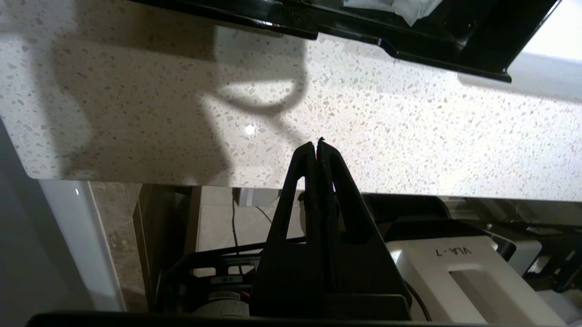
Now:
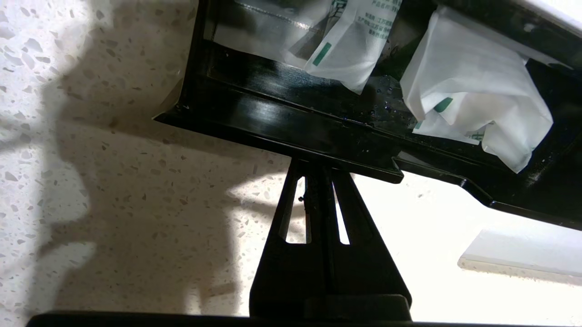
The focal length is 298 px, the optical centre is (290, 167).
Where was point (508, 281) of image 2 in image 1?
[509, 98]
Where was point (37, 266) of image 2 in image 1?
[47, 80]
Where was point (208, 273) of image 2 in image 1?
[209, 87]
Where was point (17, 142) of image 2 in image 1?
out of view
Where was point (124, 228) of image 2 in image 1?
[119, 29]
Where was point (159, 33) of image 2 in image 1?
out of view
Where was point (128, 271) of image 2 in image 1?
[133, 86]
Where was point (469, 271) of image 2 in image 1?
[469, 85]
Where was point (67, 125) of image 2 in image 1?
out of view
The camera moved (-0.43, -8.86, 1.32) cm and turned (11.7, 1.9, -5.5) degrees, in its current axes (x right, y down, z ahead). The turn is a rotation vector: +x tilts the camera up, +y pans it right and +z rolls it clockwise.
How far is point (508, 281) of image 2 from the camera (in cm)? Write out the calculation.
Match in image 1: (509, 98)
Lens distortion: small
Without the rotation = (509, 98) rotated by (-11.7, -1.9, 5.5) degrees = (493, 181)
Shift in y = 181 − 281 = -100 px
Pixels from centre = 181 − 167 = 14 px
Depth = (focal length × move down − pixels from centre × move ahead) / shift = (298 × (-8.86) − 14 × 1.32) / (-100) = (-2640.28 − 18.48) / (-100) = -2658.76 / (-100) = 26.6 cm
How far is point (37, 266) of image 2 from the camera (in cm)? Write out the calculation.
Match in image 1: (47, 80)
Lens distortion: small
Without the rotation = (47, 80) rotated by (-11.7, -1.9, 5.5) degrees = (48, 119)
Shift in y = 119 − 266 = -147 px
Pixels from centre = 119 − 167 = -48 px
Depth = (focal length × move down − pixels from centre × move ahead) / shift = (298 × (-8.86) − (-48) × 1.32) / (-147) = (-2640.28 − (-63.36)) / (-147) = -2576.92 / (-147) = 17.5 cm
